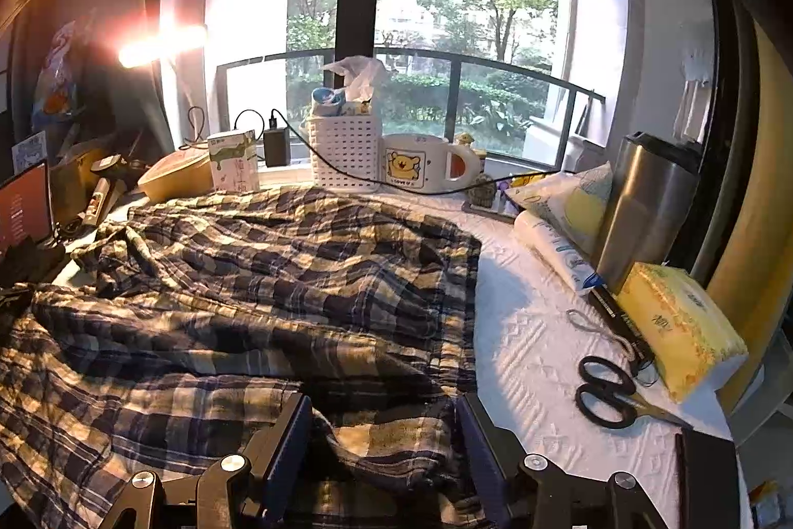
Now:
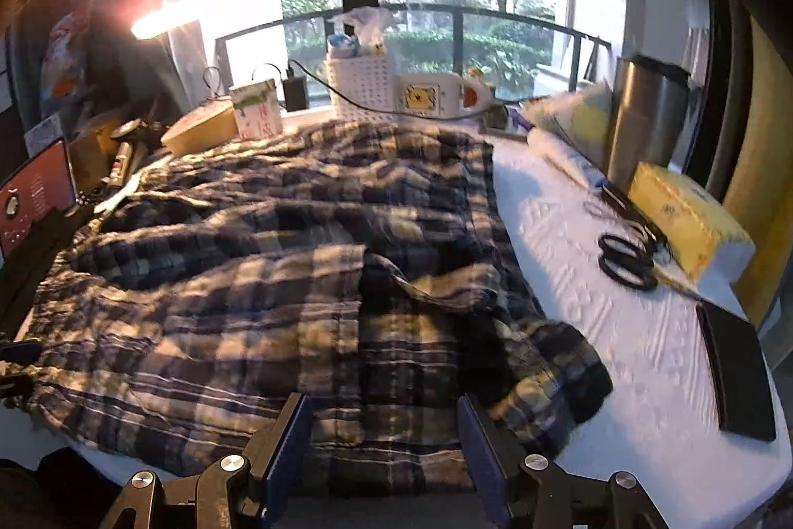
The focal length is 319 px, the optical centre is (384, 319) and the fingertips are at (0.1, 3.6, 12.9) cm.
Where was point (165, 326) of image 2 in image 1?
[113, 442]
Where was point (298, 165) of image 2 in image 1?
[270, 248]
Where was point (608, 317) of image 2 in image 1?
[575, 466]
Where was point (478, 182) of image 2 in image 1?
[458, 294]
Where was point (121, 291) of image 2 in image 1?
[73, 373]
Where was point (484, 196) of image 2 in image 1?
[461, 316]
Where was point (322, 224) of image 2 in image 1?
[260, 350]
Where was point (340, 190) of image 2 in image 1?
[302, 296]
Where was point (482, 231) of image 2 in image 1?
[447, 373]
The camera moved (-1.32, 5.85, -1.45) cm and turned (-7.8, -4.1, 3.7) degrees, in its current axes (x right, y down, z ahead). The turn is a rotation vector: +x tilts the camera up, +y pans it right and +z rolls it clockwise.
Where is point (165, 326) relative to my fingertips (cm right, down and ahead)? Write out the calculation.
Match in image 1: (113, 442)
Lens distortion: too large to triangulate
Estimated depth ≈ 15.6 cm
Right of the camera ≈ -12.9 cm
Down from the camera ≈ 0.4 cm
From the fingertips = (right, down, depth) - fingertips = (-12.9, 0.4, 15.6) - (0.1, 3.6, 12.9) = (-13.0, -3.2, 2.7) cm
Between the fingers? no
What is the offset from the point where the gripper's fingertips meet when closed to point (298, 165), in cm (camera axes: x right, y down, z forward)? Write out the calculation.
Match in image 1: (270, 248)
Lens distortion: too large to triangulate
Estimated depth ≈ 27.7 cm
Right of the camera ≈ -8.4 cm
Down from the camera ≈ -15.0 cm
From the fingertips = (right, down, depth) - fingertips = (-8.4, -15.0, 27.7) - (0.1, 3.6, 12.9) = (-8.5, -18.6, 14.8) cm
Between the fingers? no
